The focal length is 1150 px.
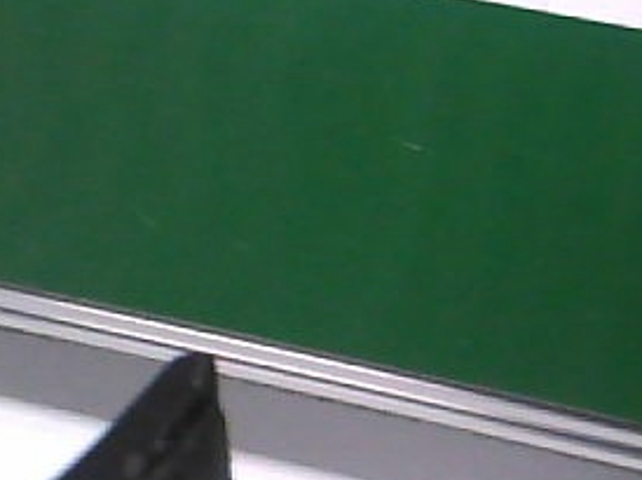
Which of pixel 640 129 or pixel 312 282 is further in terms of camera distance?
pixel 640 129

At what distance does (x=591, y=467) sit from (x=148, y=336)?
0.141m

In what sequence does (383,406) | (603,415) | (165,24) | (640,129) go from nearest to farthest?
(603,415) → (383,406) → (640,129) → (165,24)

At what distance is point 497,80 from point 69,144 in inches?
5.35

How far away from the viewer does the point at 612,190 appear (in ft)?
1.122

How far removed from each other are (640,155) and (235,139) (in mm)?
126

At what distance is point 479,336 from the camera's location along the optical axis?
1.038ft

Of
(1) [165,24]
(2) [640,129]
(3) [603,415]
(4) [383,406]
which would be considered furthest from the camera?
(1) [165,24]

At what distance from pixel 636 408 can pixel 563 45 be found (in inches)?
5.19

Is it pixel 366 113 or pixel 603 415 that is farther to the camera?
pixel 366 113

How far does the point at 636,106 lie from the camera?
0.360 meters

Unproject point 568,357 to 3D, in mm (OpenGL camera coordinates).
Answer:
(67, -32, -311)

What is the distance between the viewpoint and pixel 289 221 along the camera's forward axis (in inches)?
13.43

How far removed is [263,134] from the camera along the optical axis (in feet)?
1.183

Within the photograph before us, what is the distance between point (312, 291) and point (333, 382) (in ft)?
0.084

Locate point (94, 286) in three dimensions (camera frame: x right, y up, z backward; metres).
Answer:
(-0.062, -0.012, -0.331)

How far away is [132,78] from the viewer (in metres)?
0.376

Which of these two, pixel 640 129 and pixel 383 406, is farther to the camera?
pixel 640 129

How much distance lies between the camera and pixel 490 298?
32.3 centimetres

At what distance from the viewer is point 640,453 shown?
30.5cm

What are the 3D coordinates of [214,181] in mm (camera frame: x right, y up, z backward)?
(-32, 18, -351)

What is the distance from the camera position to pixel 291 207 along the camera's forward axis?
344 mm

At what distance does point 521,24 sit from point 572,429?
144 mm
